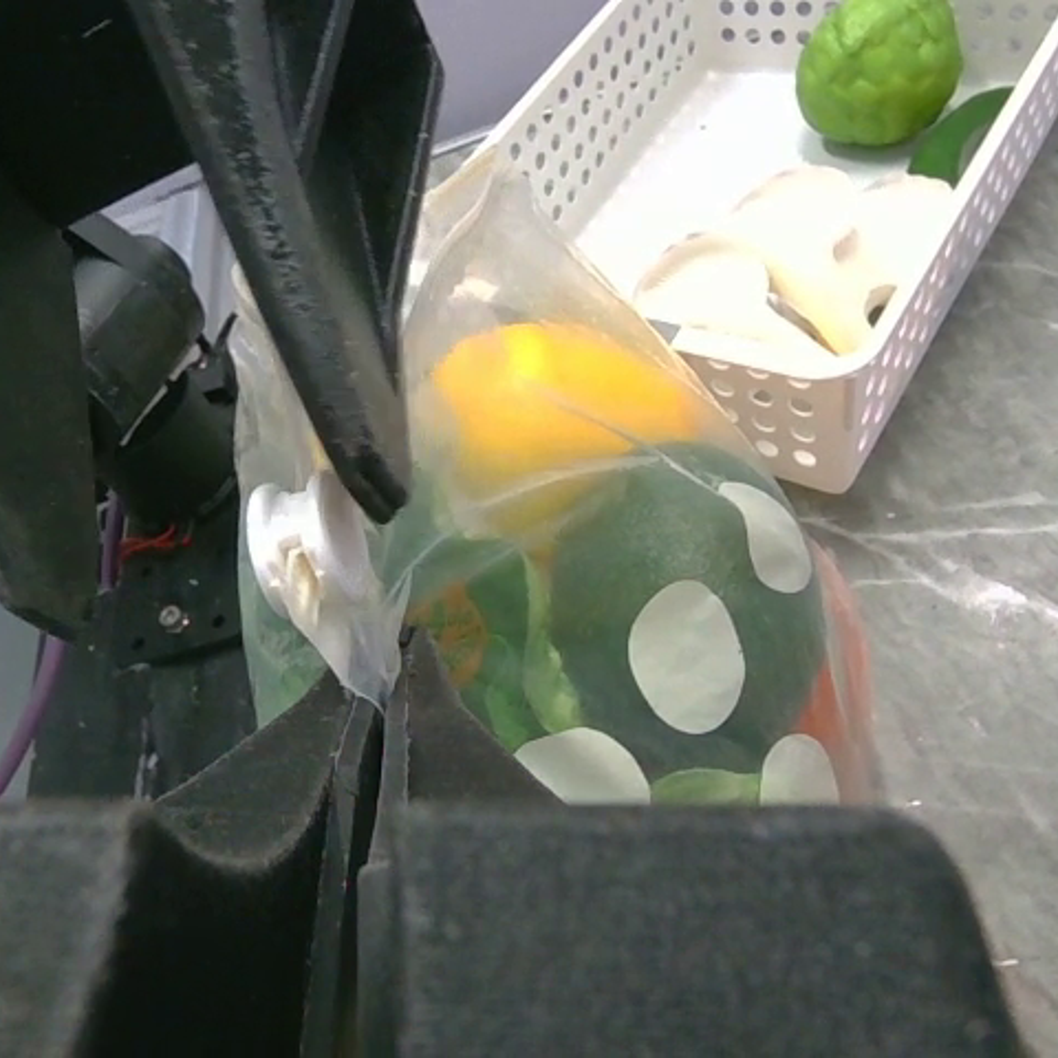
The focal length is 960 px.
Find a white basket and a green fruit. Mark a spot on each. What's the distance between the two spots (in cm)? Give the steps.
White basket: at (655, 122), depth ≈ 53.6 cm
Green fruit: at (882, 56), depth ≈ 43.1 cm
Offset across the image ≈ 8.0 cm
Depth offset = 53.6 - 43.1 = 10.5 cm
Distance = sqrt(offset across the image^2 + depth offset^2) = sqrt(8.0^2 + 10.5^2) = 13.2 cm
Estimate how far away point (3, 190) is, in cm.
14.0
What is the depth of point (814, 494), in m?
0.376
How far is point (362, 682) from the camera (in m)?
0.114
